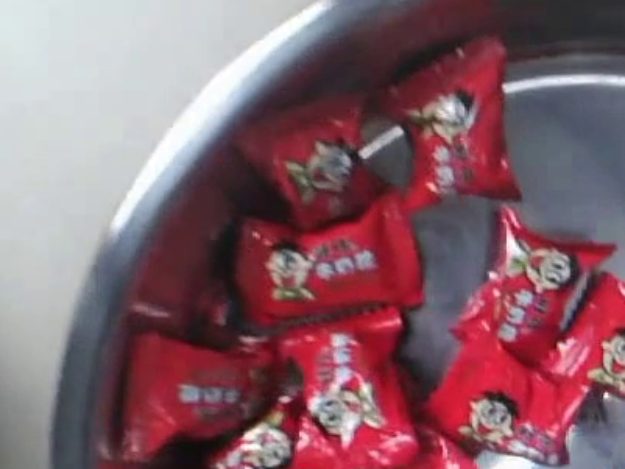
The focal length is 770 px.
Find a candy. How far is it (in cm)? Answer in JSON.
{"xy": [448, 106], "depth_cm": 17.1}
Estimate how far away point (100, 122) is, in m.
0.194
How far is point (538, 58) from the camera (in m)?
0.184
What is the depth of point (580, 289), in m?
0.187
